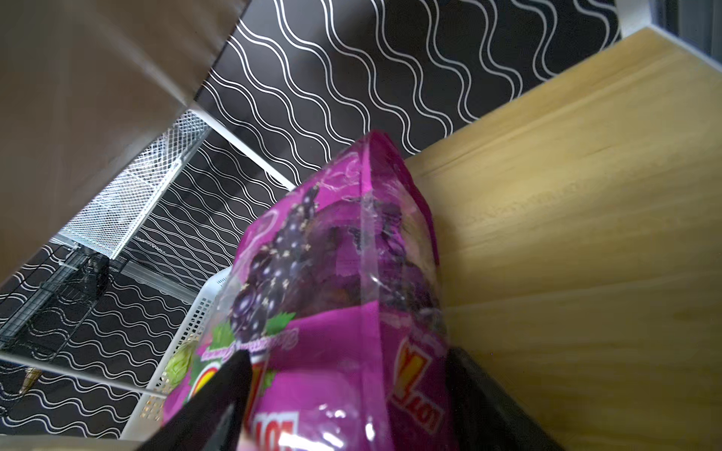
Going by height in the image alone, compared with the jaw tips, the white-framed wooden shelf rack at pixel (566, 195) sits higher.
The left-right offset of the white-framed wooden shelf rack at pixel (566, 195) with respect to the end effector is 10.5 cm right.
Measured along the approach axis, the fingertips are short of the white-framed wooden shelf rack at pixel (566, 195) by 4.8 cm.
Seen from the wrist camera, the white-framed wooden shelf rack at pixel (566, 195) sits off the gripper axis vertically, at 4.3 cm up.
